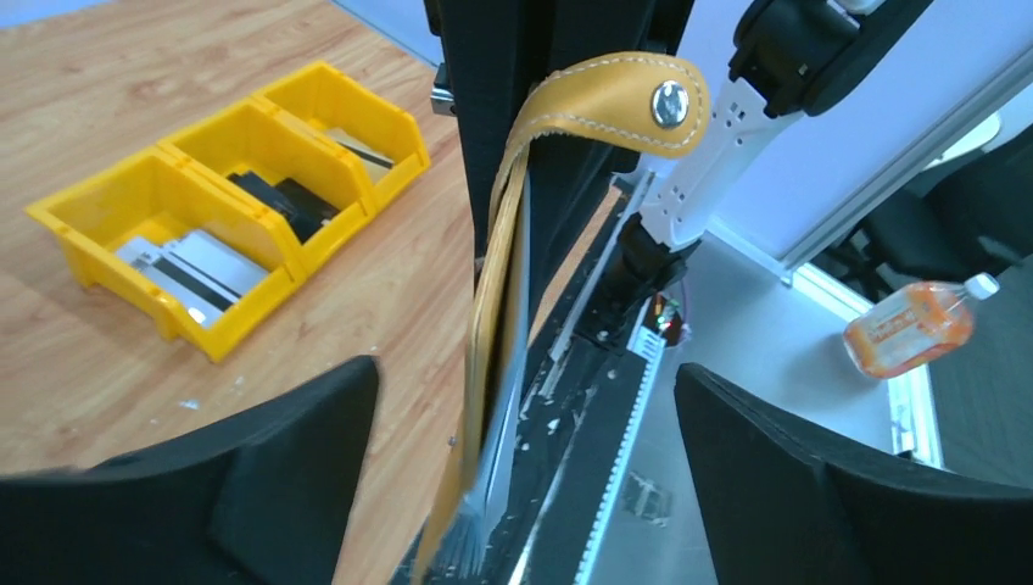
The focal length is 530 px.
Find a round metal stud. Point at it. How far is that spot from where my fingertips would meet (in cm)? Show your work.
Where the fingertips would meet: at (523, 363), depth: about 14.9 cm
Round metal stud: at (669, 96), depth: about 11.5 cm
Forward = object depth - fingertip depth = 11.5 - 14.9 = -3.4 cm
Right of the fingertips: about 3.2 cm
Down from the fingertips: about -6.3 cm
Total distance = sqrt(forward^2 + right^2 + down^2) = sqrt((-3.4)^2 + 3.2^2 + (-6.3)^2) = 7.8 cm
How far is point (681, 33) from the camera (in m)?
0.156
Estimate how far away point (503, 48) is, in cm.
12.2
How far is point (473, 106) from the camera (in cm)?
13.2
